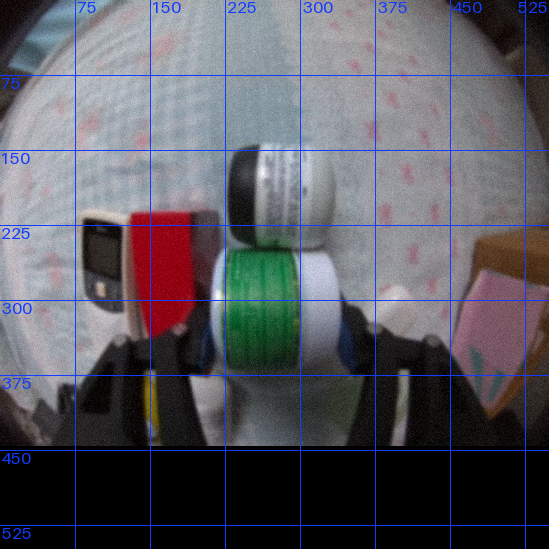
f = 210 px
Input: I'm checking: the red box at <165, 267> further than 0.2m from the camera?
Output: nope
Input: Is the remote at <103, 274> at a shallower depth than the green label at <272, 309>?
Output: nope
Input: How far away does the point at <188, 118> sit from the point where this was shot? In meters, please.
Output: approx. 0.124m
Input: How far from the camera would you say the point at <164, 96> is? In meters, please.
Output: approx. 0.122m
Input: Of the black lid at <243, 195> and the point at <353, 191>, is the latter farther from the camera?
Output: yep
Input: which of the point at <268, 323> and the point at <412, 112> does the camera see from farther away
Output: the point at <412, 112>
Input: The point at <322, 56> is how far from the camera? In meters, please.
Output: approx. 0.118m
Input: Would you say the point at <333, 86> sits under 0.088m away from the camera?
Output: nope
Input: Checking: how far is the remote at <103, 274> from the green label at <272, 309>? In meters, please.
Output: approx. 0.139m
